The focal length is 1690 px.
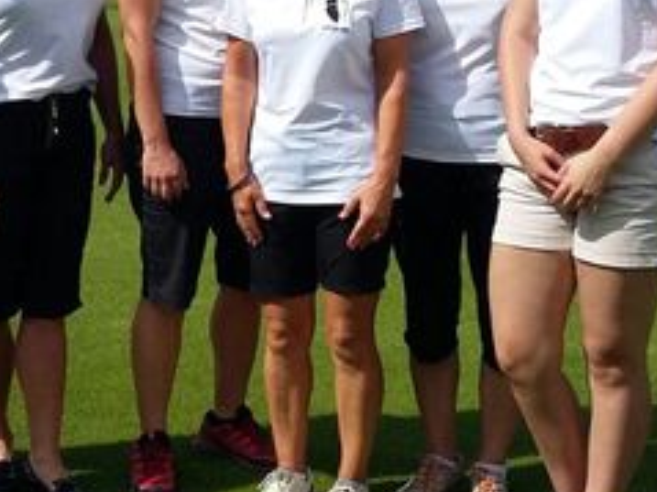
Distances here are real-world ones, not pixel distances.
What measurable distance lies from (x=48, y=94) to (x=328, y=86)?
0.85m

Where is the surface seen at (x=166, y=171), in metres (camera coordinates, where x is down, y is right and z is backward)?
(-0.21, -0.47, -4.88)

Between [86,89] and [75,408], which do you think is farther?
[75,408]

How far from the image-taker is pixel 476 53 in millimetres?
4778

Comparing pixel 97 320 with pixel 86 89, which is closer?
pixel 86 89

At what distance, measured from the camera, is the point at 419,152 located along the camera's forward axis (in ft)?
16.0

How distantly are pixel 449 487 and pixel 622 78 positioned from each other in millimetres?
1501

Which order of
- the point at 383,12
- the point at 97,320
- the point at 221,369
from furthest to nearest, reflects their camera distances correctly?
the point at 97,320, the point at 221,369, the point at 383,12

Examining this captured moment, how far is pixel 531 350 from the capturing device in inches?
180

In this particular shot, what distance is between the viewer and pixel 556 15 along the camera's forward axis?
14.3 ft

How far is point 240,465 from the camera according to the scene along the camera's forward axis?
17.9 ft

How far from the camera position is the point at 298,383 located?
4.92 metres

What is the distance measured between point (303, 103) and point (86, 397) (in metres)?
1.85

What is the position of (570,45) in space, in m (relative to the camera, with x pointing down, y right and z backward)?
(-0.51, 0.61, -4.33)

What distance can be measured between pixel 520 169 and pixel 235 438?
5.11ft

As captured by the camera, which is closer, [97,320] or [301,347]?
[301,347]

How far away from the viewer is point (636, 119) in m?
4.21

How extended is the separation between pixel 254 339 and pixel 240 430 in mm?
306

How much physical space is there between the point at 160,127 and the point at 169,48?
243mm

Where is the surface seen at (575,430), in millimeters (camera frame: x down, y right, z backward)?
(506, 681, -4771)

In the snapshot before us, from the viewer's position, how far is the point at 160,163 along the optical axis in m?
4.88

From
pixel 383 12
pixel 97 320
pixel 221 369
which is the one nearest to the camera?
pixel 383 12

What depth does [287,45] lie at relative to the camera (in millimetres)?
4615
